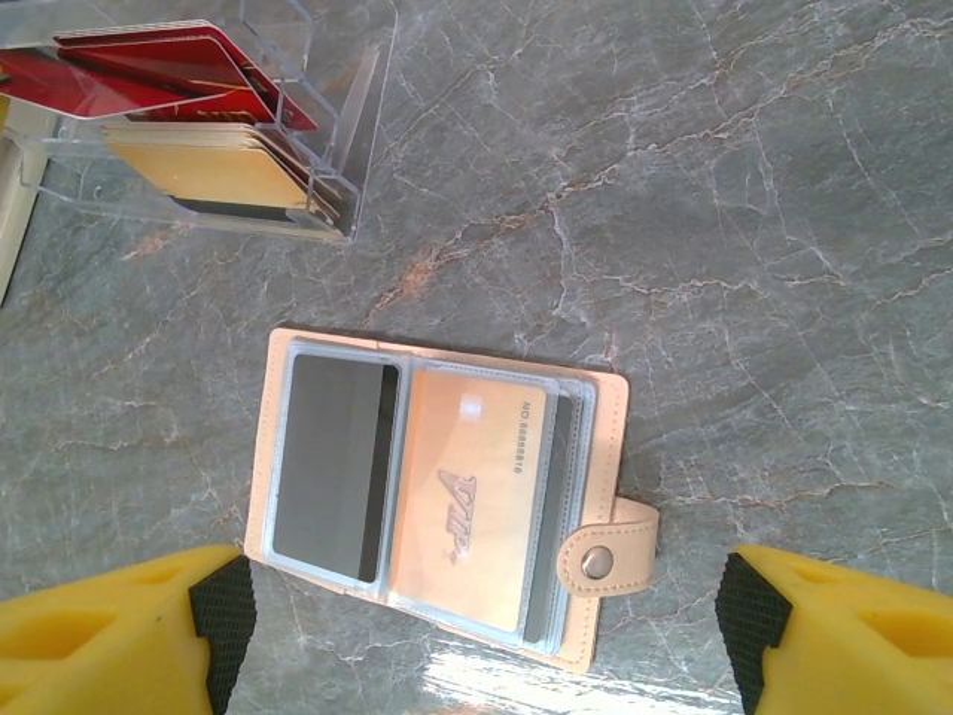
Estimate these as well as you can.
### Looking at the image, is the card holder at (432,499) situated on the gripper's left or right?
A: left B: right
A: left

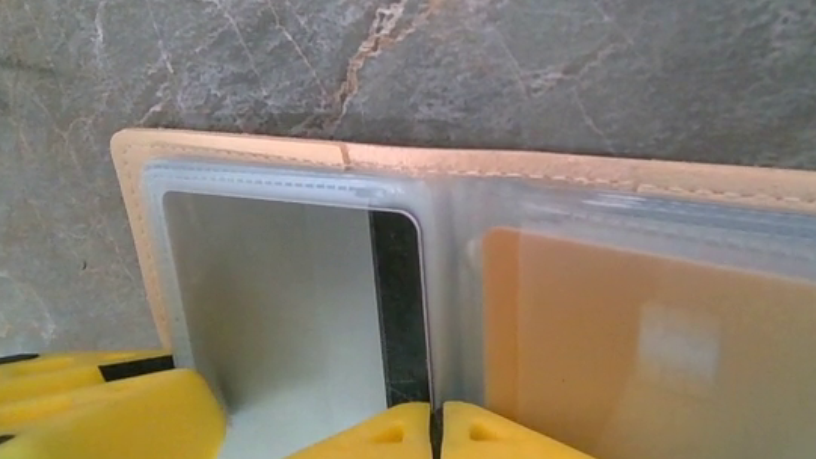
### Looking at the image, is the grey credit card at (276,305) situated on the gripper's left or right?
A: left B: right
A: left

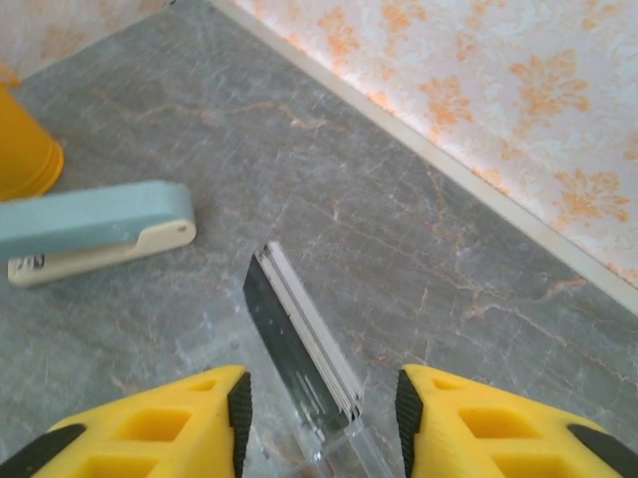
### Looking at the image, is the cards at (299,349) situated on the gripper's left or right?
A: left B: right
A: left

